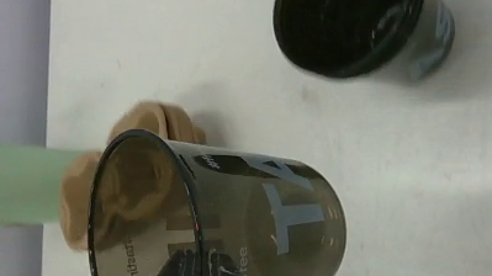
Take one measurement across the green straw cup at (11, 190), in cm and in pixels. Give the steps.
Physical size ~ 9.9 cm
Edge pixels: (9, 224), (14, 146)
Apparent size = sqrt((14 - 9)**2 + (224 - 146)**2) = 78 px
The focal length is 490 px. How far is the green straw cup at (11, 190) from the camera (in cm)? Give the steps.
Distance = focal length * physical size / apparent size = 490 * 9.9 / 78 = 62.2 cm
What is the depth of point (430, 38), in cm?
29.1
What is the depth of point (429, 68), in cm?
32.3
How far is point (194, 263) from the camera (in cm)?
13.1
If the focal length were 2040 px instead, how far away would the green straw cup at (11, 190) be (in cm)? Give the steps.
Distance = focal length * physical size / apparent size = 2040 * 9.9 / 78 = 258.9 cm
